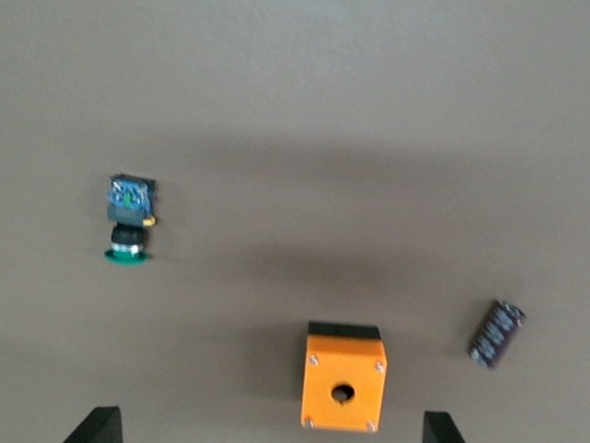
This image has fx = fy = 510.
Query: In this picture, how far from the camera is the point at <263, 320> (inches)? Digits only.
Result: 20.1
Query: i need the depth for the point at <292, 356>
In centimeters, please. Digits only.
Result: 52.1
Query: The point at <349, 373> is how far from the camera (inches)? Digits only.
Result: 18.0
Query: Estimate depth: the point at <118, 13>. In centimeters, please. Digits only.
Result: 43.9
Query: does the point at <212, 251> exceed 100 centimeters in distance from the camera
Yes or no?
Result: no
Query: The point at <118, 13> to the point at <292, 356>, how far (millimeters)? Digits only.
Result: 354
